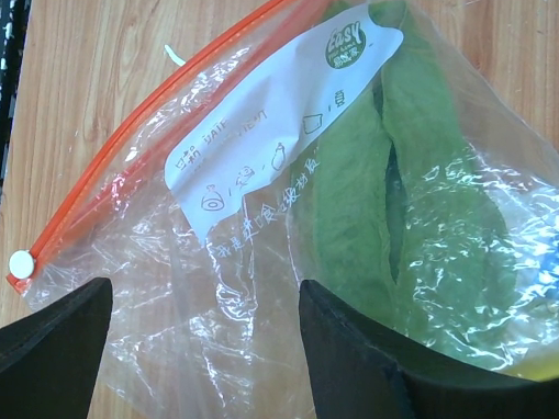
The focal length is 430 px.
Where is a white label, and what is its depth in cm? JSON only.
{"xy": [269, 128], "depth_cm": 18.8}
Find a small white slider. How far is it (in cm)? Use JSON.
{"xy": [20, 264], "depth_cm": 23.5}
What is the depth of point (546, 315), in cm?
17.5
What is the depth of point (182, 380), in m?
0.230
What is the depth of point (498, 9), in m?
0.215
